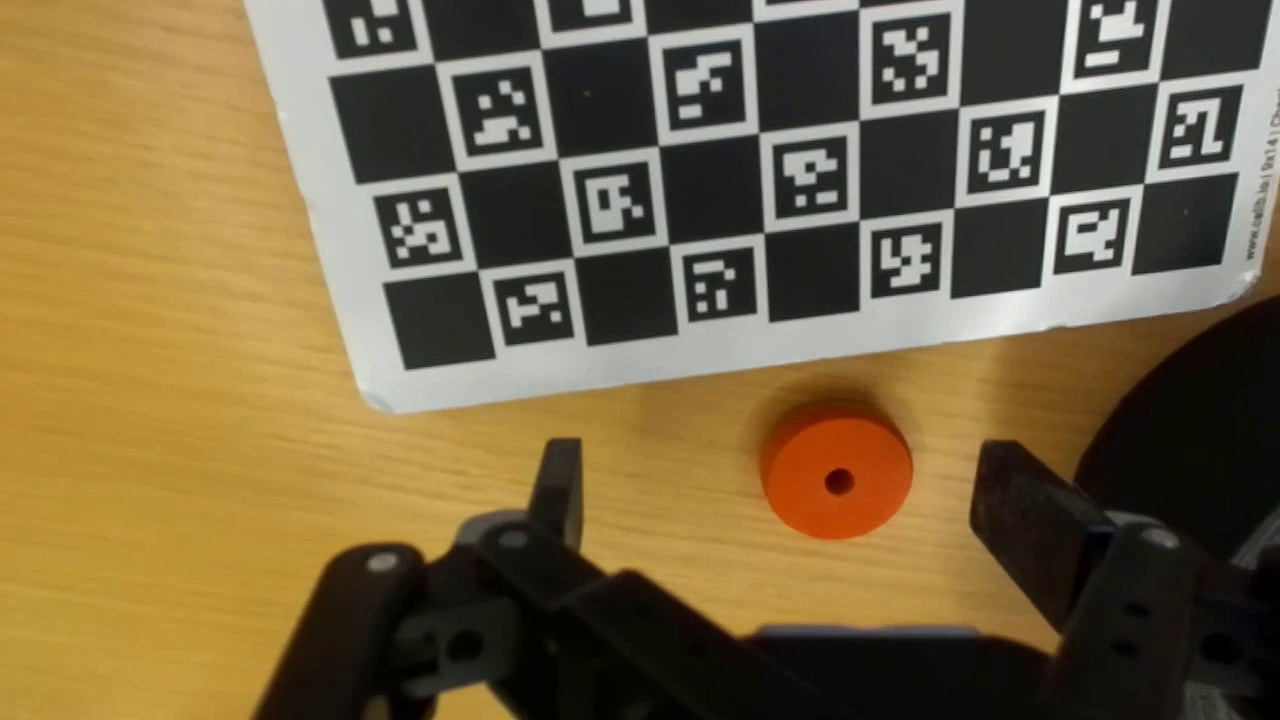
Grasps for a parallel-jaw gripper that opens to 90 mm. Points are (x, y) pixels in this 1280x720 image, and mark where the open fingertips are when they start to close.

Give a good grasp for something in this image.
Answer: [[725, 505], [944, 419]]

